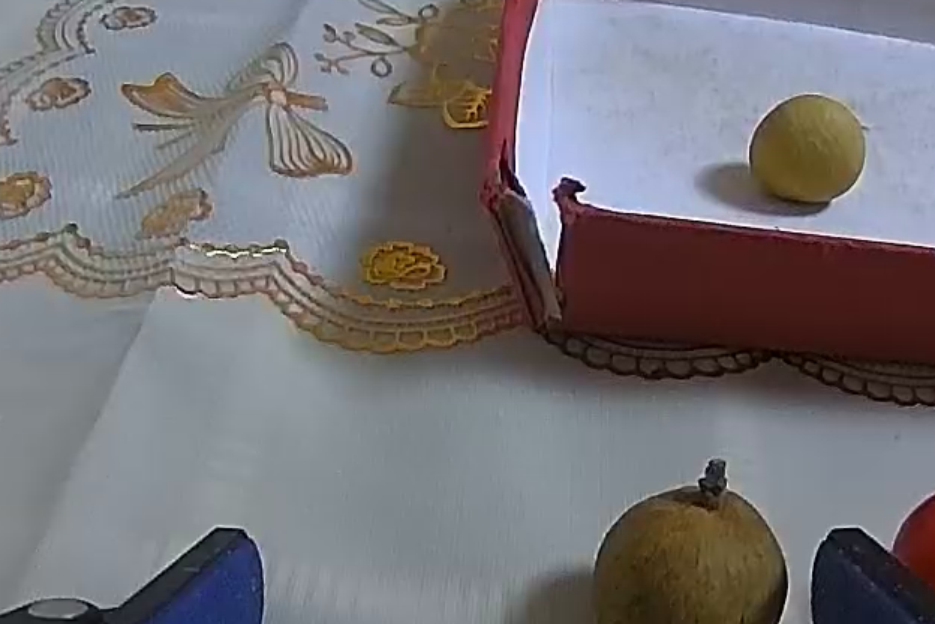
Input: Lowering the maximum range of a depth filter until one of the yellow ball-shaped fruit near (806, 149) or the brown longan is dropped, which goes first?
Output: The yellow ball-shaped fruit.
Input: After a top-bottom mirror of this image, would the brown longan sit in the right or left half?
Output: Right.
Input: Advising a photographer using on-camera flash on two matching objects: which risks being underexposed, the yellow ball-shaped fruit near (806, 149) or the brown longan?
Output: The yellow ball-shaped fruit.
